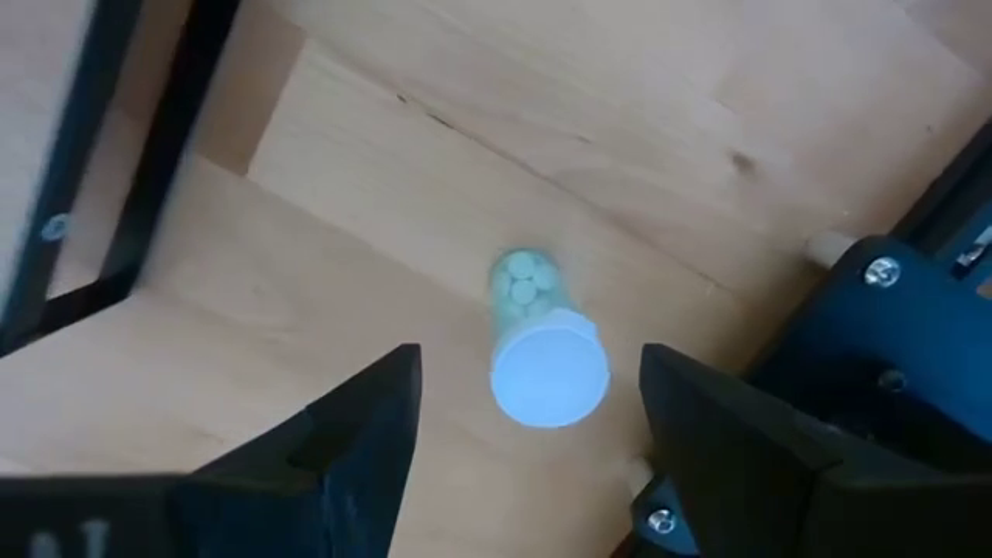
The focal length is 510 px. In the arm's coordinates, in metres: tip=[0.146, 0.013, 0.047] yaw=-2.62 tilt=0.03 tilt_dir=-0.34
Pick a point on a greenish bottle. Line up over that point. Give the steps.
Greenish bottle: at (543, 349)
Going straight down, the gripper lands at: (545, 361)
Gap right in the picture ≈ -0.001 m
Gap up in the picture ≈ 0.003 m
Picture right, in the arm's axes = (cos(yaw), sin(yaw)) = (cos(-2.62), sin(-2.62)) = (-0.867, -0.498)
Picture up, in the arm's axes = (-sin(yaw), cos(yaw)) = (0.498, -0.867)
Move = gap right · picture right + gap up · picture up = -0.001 · (-0.867, -0.498) + 0.003 · (0.498, -0.867) = (0.002, -0.002) m
Goal = tip + move = (0.146, 0.013) + (0.002, -0.002) = (0.148, 0.011) m
Distance to move = √(0.002² + (-0.002)²) = 0.003 m
Lined up before the move (within 0.02 m)? 0.003 < 0.02, so yes
